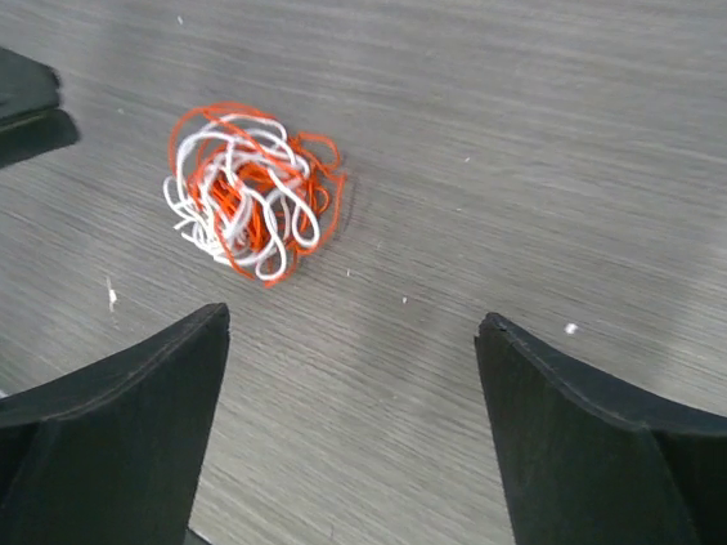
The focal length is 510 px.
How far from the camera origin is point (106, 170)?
0.338 meters

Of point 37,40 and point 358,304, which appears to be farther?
point 37,40

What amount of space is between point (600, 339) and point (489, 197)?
0.083 metres

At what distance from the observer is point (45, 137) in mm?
209

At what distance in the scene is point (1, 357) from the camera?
1.175 feet

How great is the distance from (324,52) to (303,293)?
0.139 m

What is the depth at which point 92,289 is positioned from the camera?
33.4 centimetres

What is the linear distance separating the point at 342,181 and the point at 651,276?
158 millimetres

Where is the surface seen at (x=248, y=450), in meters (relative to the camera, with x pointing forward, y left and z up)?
(0.284, 0.064, -0.100)

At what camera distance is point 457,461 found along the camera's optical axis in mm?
245

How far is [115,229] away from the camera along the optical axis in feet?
1.085

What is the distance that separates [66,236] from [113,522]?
12.53 inches

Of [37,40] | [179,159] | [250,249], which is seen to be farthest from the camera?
[37,40]

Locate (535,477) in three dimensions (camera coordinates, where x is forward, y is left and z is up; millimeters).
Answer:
(101, -35, -41)

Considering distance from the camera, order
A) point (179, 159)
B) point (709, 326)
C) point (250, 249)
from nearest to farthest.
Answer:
point (709, 326), point (250, 249), point (179, 159)

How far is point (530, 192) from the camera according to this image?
0.796 ft

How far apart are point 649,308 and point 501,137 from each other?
10.5cm

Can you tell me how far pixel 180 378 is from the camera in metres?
0.111

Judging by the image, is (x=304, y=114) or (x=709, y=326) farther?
(x=304, y=114)

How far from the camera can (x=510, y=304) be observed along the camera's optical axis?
242 mm

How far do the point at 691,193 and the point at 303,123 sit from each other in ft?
0.651

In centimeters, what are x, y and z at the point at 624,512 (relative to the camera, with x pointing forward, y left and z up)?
(6.9, -3.6, -3.3)

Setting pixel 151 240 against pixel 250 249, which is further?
pixel 151 240
